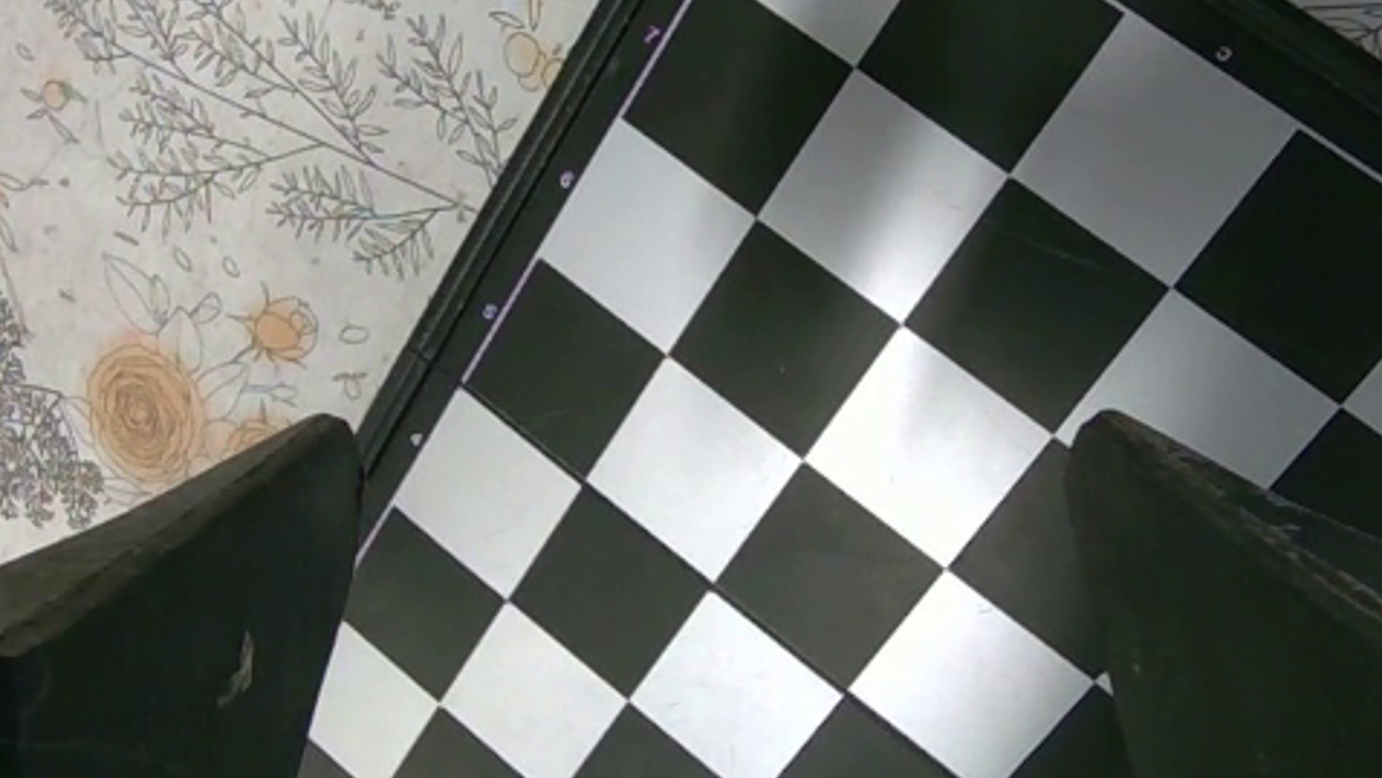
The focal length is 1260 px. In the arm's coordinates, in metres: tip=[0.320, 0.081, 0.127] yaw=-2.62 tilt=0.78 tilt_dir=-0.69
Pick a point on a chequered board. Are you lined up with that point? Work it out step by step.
Chequered board: at (721, 721)
Going straight down, the gripper lands at: (893, 301)
Offset right in the picture ≈ -0.036 m
Offset up in the picture ≈ -0.096 m
Picture right, in the arm's axes = (cos(yaw), sin(yaw)) = (cos(-2.62), sin(-2.62)) = (-0.867, -0.498)
Picture up, in the arm's axes = (-sin(yaw), cos(yaw)) = (0.498, -0.867)
Move = offset right · picture right + offset up · picture up = -0.036 · (-0.867, -0.498) + (-0.096) · (0.498, -0.867) = (-0.017, 0.101) m
Target = tip + move = (0.320, 0.081) + (-0.017, 0.101) = (0.303, 0.182) m
Length of the move = √((-0.017)² + 0.101²) = 0.102 m
Lined up (within 0.02 m)? 0.102 ≥ 0.02, so no
